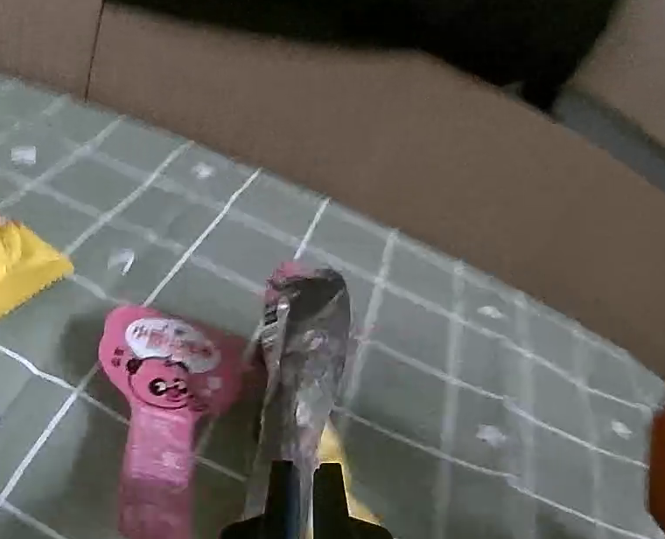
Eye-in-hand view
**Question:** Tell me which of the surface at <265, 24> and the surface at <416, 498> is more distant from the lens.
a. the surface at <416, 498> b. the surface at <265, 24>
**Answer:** b

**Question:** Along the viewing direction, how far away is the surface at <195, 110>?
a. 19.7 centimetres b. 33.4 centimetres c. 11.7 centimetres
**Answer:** b

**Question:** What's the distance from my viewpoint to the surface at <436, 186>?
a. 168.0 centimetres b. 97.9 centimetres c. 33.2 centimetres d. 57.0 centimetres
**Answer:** c

